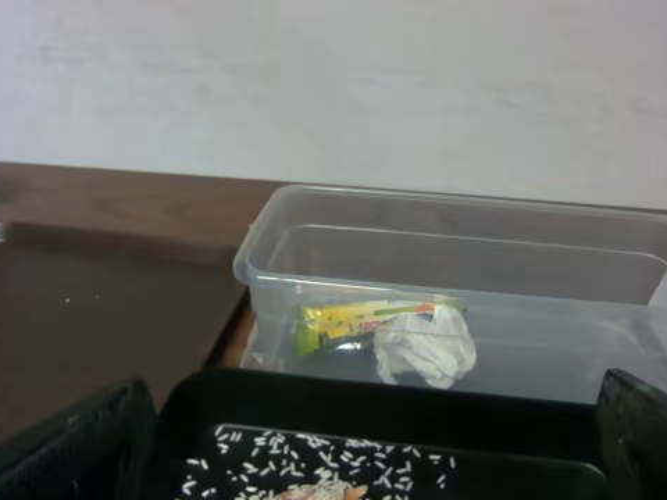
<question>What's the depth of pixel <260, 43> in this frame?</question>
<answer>I'd say 54.3 centimeters.</answer>
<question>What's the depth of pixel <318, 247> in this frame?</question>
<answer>I'd say 38.2 centimeters.</answer>
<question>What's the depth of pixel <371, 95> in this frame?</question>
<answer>I'd say 55.9 centimeters.</answer>
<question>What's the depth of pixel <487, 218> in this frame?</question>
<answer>I'd say 35.2 centimeters.</answer>
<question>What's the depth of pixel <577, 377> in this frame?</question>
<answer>I'd say 26.2 centimeters.</answer>
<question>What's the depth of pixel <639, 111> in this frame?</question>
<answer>I'd say 53.1 centimeters.</answer>
